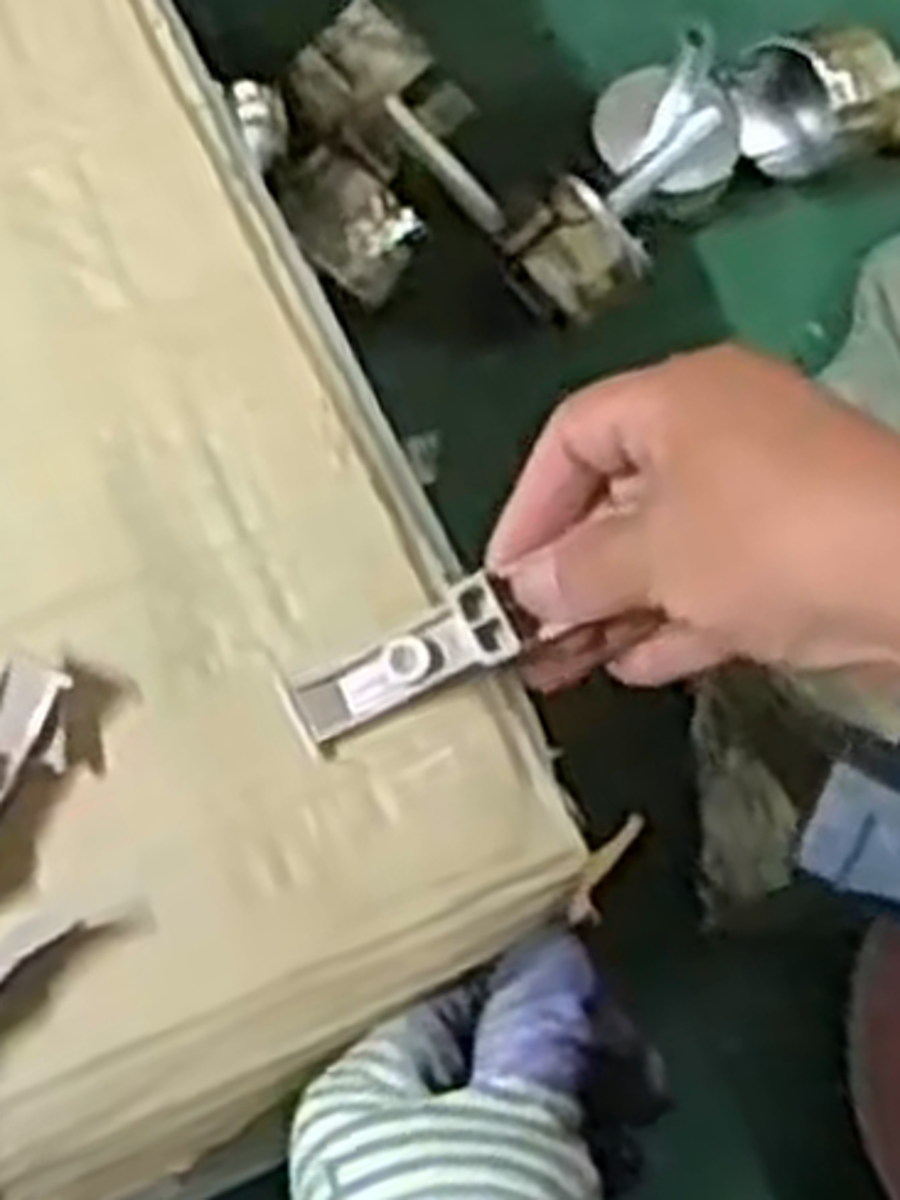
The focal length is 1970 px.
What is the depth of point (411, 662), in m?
0.475
